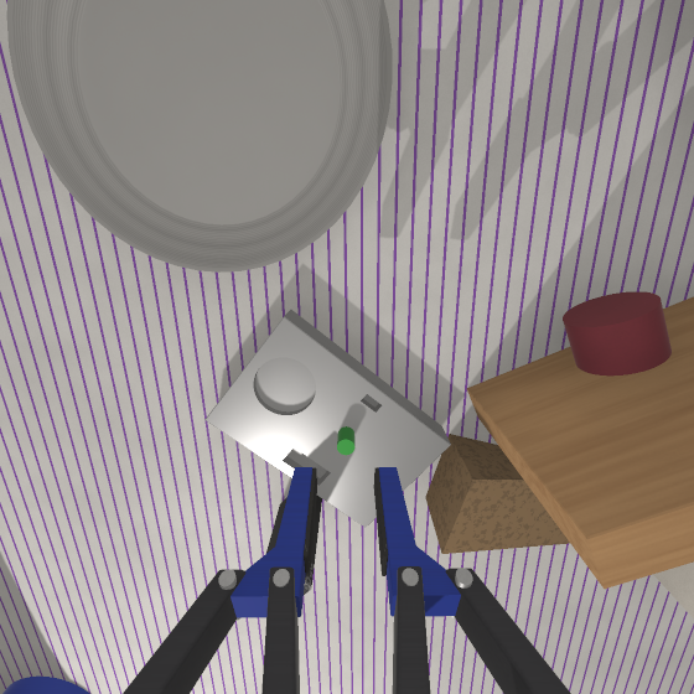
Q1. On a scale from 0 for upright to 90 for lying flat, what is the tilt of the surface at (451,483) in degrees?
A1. 0°.

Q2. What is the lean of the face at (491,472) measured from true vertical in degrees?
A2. 1°.

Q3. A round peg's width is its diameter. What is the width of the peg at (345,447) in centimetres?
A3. 1.0 centimetres.

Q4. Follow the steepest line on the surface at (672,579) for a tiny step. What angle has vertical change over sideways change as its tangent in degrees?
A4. 90°.

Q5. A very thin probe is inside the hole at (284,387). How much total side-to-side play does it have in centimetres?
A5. 3.5 centimetres.

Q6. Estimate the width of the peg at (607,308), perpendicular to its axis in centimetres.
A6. 3.9 centimetres.

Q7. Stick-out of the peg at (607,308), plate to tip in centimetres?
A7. 2.6 centimetres.

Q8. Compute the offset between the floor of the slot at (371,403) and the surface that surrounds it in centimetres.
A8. 0.6 centimetres.

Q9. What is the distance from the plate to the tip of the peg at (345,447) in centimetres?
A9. 1.4 centimetres.

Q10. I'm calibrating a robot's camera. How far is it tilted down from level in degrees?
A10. 73°.

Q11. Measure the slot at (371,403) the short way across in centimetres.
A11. 0.6 centimetres.

